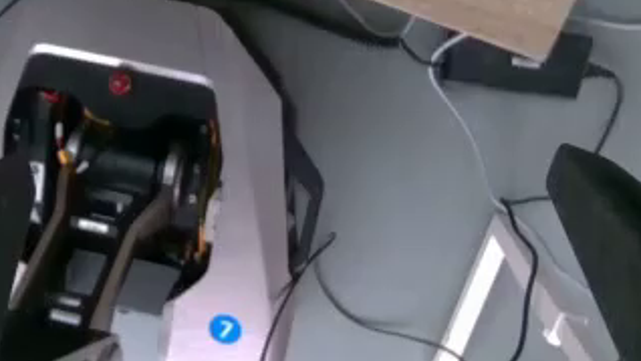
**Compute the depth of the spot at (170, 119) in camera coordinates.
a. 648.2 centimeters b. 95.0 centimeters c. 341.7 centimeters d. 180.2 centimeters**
b

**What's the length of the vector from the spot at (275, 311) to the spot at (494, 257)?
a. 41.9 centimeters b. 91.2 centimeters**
a

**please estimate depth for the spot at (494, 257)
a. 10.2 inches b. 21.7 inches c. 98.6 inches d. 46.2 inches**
d

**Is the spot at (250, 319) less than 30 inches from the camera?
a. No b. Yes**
a

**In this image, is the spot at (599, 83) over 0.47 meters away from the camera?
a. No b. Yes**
b

